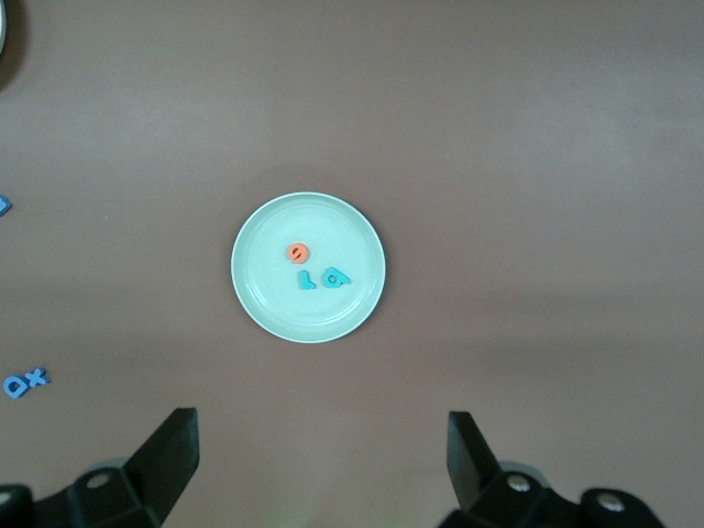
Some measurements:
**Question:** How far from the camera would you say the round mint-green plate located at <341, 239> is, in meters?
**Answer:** Approximately 0.555 meters

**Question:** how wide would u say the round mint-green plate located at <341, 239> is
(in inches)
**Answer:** Approximately 7.8 inches

